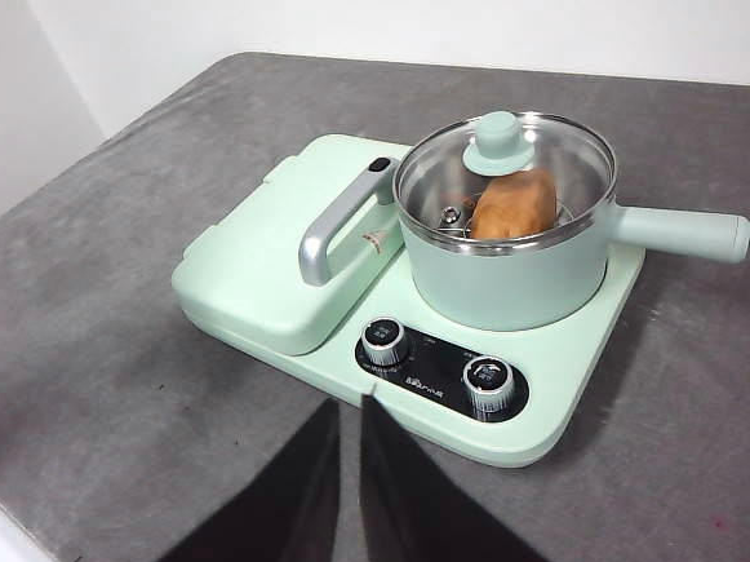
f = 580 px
**Can you estimate how wide the lid at (502, 163) actually is? (in m) Reply in plain English.**
Around 0.100 meters, I'd say.

**Along whichever side is longest, how long is the lid at (502, 163)? (in m) Reply in plain English.**
Estimated 0.153 meters.

**Given the pot at (513, 271) and the chrome handle at (334, 221), return the one farther from the camera. Reply in plain English.**
The chrome handle lies farther out.

